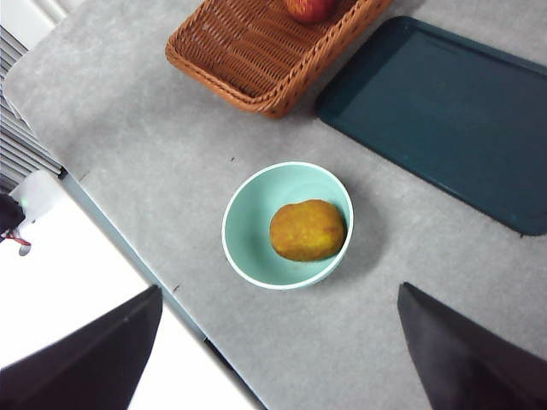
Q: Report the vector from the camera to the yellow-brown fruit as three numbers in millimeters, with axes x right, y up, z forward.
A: (25, -22, 340)
